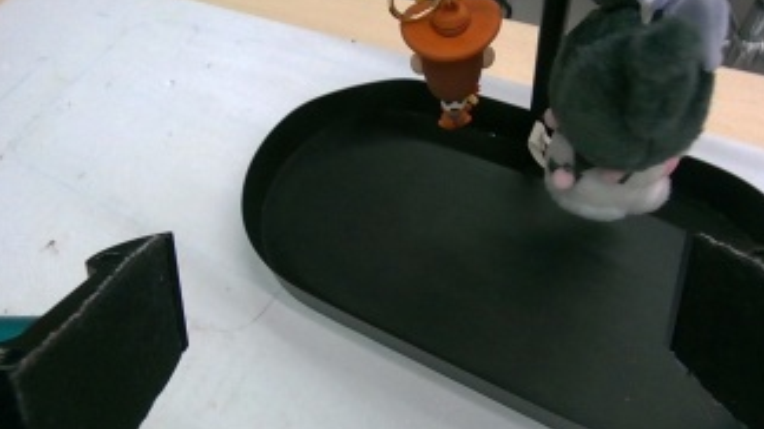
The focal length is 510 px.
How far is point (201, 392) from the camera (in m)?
0.270
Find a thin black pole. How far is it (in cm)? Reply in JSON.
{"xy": [552, 15], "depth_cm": 21.6}
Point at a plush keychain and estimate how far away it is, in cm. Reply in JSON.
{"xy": [640, 57], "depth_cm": 17.9}
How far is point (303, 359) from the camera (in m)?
0.271
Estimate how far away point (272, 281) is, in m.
0.298
